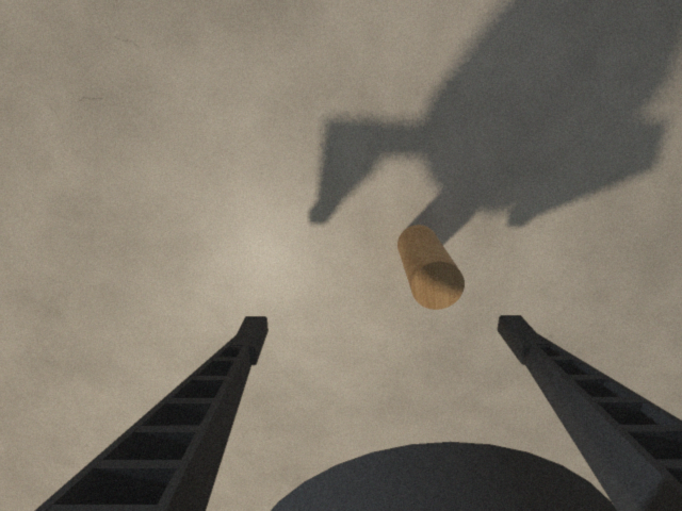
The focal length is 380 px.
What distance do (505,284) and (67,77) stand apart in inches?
10.70

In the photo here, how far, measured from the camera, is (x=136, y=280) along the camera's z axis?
24.1 centimetres

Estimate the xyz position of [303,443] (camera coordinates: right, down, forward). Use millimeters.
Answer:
(-28, 140, 283)

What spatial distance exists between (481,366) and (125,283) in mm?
238

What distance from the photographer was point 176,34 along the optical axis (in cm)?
19.3

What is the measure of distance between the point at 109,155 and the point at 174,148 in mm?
38

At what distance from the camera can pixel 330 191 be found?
217 mm

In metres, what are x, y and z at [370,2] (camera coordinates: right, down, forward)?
(0.014, -0.123, 0.185)

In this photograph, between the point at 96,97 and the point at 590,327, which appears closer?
the point at 96,97

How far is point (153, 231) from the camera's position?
22.9 cm

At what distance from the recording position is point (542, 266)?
0.749 feet

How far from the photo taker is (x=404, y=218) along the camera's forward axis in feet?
0.73

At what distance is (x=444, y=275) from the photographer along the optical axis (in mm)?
168

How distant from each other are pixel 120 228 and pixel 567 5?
0.875ft

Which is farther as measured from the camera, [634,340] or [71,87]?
[634,340]

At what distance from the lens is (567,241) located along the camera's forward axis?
22.2 cm

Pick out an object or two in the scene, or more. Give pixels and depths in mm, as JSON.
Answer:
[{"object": "cylinder", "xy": [429, 268], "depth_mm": 167}]
